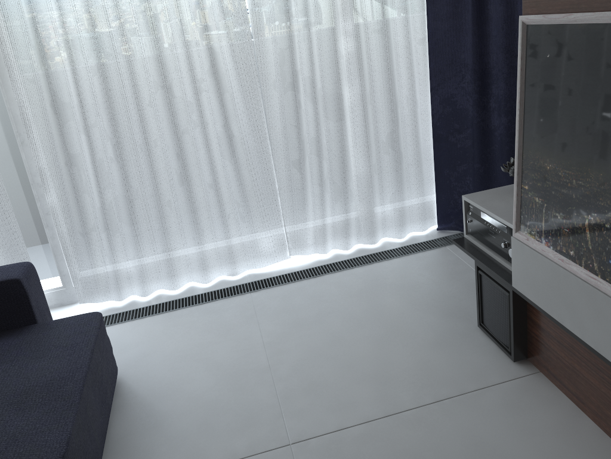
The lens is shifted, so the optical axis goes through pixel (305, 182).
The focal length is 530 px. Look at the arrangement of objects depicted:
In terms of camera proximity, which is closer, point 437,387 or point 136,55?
point 437,387

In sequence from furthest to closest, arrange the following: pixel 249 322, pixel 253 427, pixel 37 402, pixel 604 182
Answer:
1. pixel 249 322
2. pixel 253 427
3. pixel 37 402
4. pixel 604 182

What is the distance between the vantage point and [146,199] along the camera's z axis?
2.67m

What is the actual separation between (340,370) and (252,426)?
398mm

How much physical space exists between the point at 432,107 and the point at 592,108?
1.53m

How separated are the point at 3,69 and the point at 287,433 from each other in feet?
6.71

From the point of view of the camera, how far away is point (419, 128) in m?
2.89

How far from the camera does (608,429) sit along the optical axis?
1548 millimetres

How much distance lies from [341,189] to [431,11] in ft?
3.38

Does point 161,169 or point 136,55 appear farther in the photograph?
point 161,169

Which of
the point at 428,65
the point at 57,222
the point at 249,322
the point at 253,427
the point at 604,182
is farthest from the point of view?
the point at 428,65

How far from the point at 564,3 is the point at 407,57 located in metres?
1.39

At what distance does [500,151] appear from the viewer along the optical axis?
3005 mm

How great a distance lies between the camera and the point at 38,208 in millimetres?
2672

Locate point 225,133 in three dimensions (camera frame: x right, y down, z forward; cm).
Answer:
(-40, -24, 262)

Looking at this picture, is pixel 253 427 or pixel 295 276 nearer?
pixel 253 427

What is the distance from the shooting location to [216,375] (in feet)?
6.84

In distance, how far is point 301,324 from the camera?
92.2 inches

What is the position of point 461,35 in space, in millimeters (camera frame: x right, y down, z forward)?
(811, -762, 2740)

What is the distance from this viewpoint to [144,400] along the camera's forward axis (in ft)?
6.57

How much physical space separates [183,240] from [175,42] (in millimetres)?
1009

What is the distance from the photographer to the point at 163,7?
2.46 meters

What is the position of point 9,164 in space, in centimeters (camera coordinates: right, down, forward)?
(-147, -9, 261)
